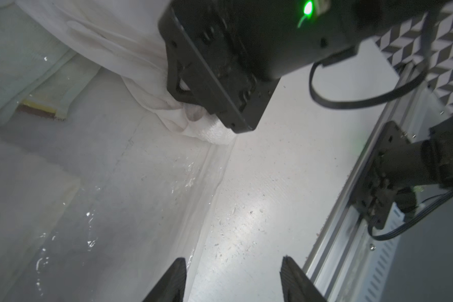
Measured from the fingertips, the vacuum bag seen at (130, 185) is 121 mm away.
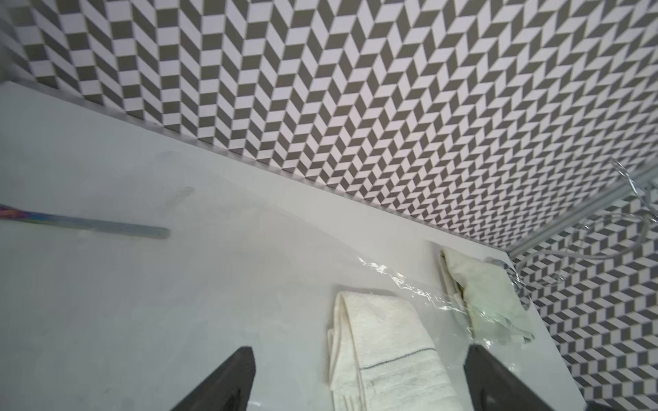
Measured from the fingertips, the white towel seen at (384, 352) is 306 mm away.
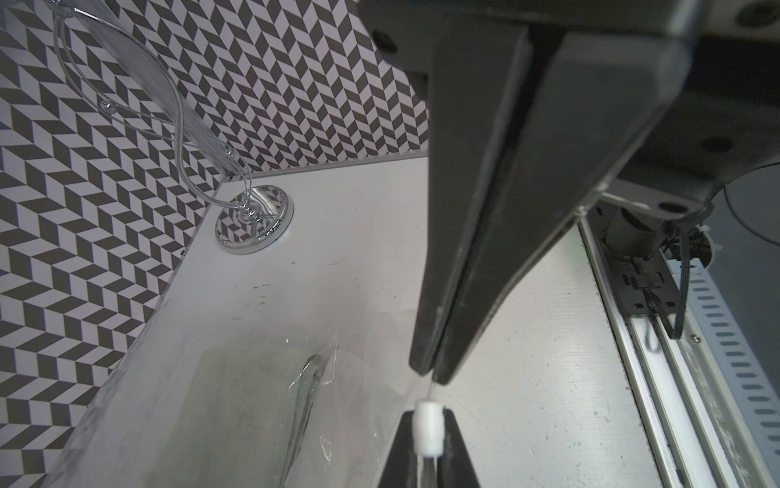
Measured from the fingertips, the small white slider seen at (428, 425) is 23 mm away.
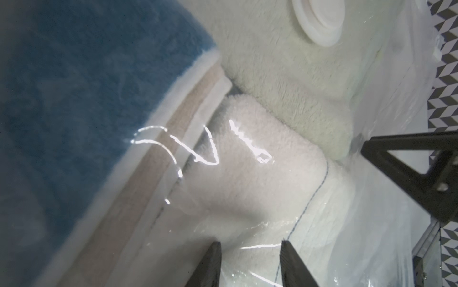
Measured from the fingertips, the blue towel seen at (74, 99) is 94 mm away.
